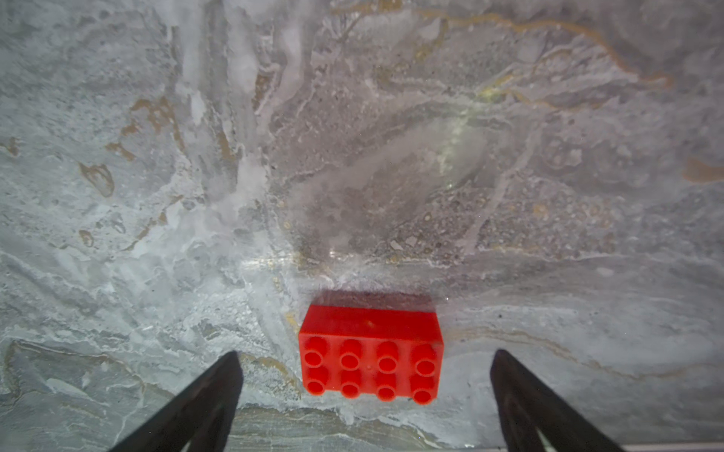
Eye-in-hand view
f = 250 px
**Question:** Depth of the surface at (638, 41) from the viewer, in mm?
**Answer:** 84 mm

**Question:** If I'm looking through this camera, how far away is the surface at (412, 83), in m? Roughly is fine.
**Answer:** 0.09 m

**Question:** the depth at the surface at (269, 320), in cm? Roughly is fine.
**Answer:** 14 cm

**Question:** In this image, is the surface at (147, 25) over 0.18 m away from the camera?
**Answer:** No

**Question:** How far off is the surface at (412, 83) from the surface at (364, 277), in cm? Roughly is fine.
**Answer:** 8 cm

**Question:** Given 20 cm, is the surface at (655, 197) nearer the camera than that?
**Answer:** Yes

